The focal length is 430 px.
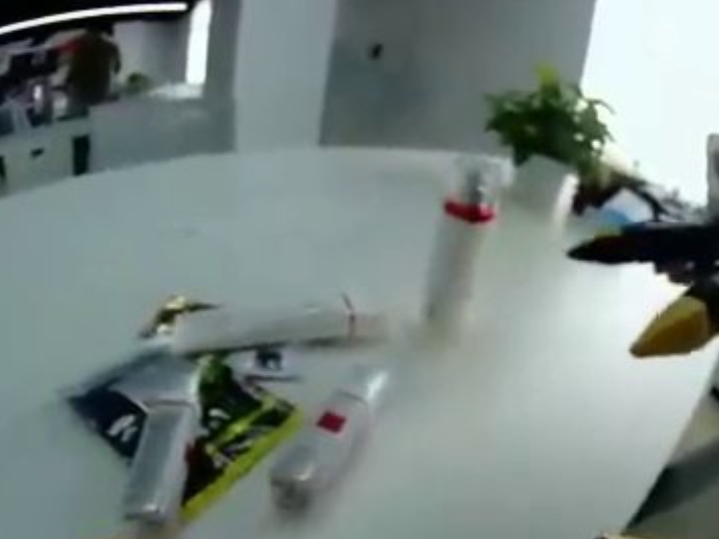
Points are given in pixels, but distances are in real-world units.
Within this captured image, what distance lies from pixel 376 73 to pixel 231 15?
1183mm

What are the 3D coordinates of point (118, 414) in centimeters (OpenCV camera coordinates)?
(-17.1, 9.5, 25.5)

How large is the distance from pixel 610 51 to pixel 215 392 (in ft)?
8.263

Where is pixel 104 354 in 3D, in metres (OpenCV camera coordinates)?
(-0.219, 0.063, 0.316)

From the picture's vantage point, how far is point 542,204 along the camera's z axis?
3.322 ft

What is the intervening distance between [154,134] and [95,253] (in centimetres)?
79.0

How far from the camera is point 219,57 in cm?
253.0

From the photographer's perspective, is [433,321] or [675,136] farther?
[675,136]

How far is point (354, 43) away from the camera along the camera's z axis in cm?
312.2

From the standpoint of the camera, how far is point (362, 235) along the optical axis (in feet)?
2.040

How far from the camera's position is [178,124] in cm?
116.1

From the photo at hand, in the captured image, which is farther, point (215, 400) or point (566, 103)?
point (566, 103)

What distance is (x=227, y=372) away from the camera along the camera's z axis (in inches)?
12.38

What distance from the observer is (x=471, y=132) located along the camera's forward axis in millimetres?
2661

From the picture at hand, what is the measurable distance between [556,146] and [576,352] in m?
0.705

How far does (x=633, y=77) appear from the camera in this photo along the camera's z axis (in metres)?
1.786

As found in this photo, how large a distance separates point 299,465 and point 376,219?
1.722 feet

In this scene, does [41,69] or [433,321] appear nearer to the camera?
[433,321]

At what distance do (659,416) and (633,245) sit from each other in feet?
0.628

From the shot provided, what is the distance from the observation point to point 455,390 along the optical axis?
33.1 centimetres

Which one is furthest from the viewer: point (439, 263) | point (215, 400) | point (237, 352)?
point (439, 263)

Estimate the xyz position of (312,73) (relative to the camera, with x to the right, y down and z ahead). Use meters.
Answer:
(-0.309, -1.390, 2.774)

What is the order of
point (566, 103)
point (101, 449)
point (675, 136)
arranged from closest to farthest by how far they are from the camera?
point (101, 449) < point (566, 103) < point (675, 136)
